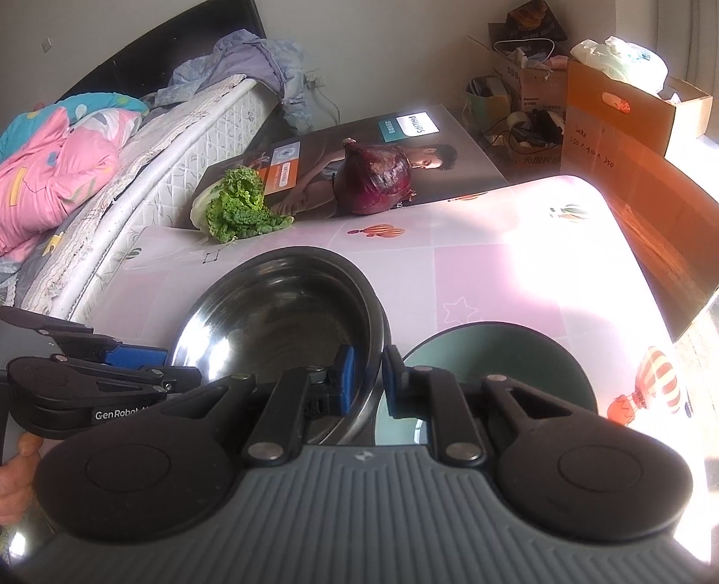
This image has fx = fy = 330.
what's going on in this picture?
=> a gripper is reaching over a table with a shiny metal bowl, a green bowl, a red onion and some leafy greens, with a bed and cardboard boxes behind it.
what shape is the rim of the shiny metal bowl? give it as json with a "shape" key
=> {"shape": "round"}
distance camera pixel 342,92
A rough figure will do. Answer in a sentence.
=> The picture puts pixel 342,92 at a depth of 144 centimetres.
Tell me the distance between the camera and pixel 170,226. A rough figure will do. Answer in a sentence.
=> The distance between the lens and pixel 170,226 is 69 centimetres.
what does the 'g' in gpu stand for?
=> graphics
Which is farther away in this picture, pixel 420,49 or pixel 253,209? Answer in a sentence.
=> From the camera's viewpoint, the farther of pixel 420,49 and pixel 253,209 is pixel 420,49.
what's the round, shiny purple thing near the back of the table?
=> a red onion
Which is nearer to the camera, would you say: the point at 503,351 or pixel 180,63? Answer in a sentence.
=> In the depth comparison of the point at 503,351 and pixel 180,63, the closer one is the point at 503,351.
